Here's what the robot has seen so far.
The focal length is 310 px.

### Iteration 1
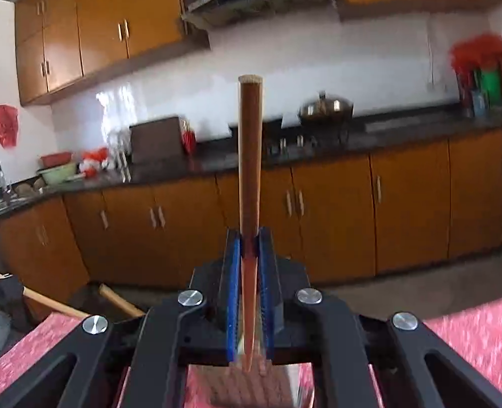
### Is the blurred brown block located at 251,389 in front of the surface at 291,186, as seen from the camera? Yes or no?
Yes.

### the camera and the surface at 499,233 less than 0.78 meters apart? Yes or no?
No.

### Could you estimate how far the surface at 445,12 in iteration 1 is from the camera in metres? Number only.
1.45

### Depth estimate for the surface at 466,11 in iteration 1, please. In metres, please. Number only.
1.40


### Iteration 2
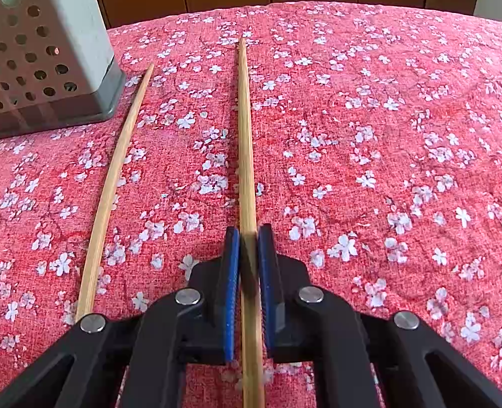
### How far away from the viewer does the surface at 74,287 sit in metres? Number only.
0.13

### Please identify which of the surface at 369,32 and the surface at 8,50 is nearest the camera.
surface at 8,50


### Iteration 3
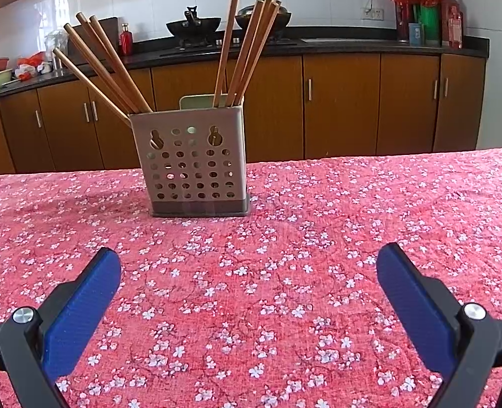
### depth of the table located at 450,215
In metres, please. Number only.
0.35

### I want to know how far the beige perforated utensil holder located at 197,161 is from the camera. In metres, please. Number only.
0.36

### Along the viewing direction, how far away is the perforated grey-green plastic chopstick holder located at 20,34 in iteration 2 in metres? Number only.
0.12

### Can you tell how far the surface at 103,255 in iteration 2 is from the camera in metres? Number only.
0.13

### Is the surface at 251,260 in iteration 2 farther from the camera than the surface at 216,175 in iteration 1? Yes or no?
No.

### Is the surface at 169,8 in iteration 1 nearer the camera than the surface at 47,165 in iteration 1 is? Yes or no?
Yes.

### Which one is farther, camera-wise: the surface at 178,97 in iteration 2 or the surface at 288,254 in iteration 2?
surface at 178,97 in iteration 2

